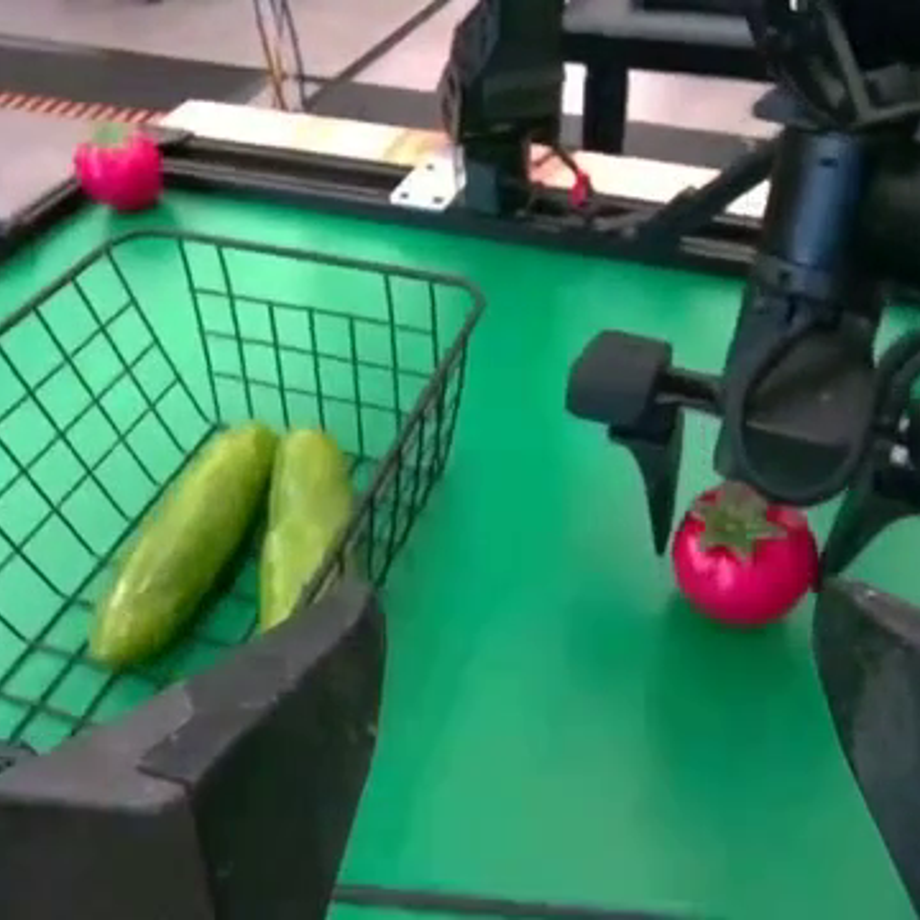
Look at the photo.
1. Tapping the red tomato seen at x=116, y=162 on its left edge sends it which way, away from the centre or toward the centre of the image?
Toward the centre
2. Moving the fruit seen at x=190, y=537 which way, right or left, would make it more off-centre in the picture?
Left
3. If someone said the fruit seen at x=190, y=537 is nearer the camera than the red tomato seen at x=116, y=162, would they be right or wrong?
Right
